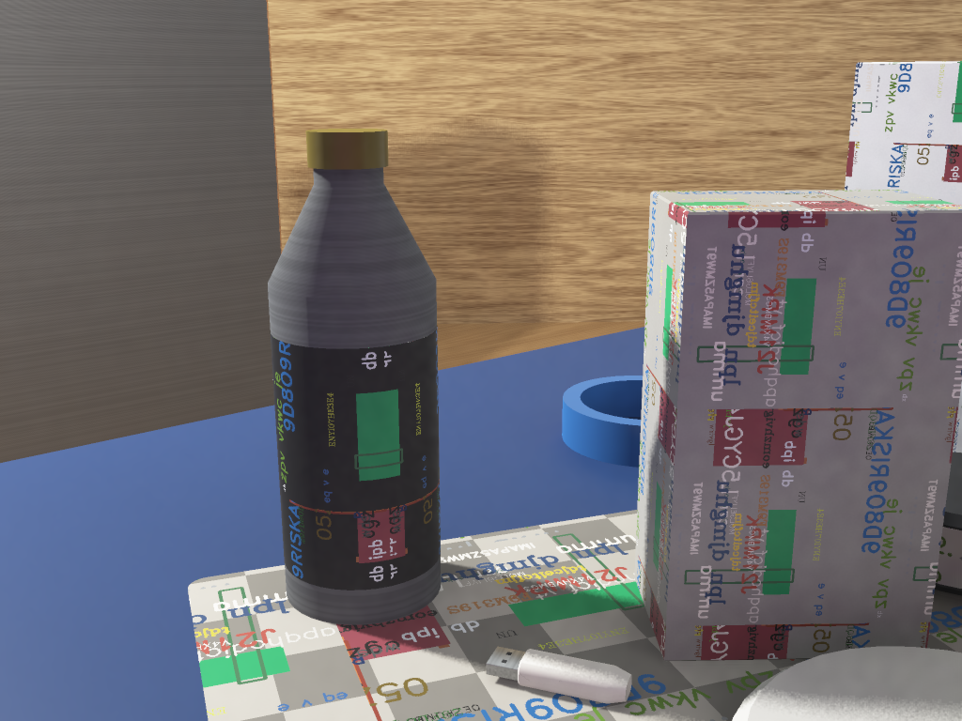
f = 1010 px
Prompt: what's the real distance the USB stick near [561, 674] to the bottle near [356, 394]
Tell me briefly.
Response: approx 12.2 cm

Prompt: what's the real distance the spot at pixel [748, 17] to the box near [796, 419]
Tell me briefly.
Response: approx 358.7 cm

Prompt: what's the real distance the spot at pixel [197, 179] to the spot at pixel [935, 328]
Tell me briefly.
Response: approx 142.4 cm

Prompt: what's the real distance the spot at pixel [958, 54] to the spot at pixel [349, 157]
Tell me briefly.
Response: approx 388.5 cm

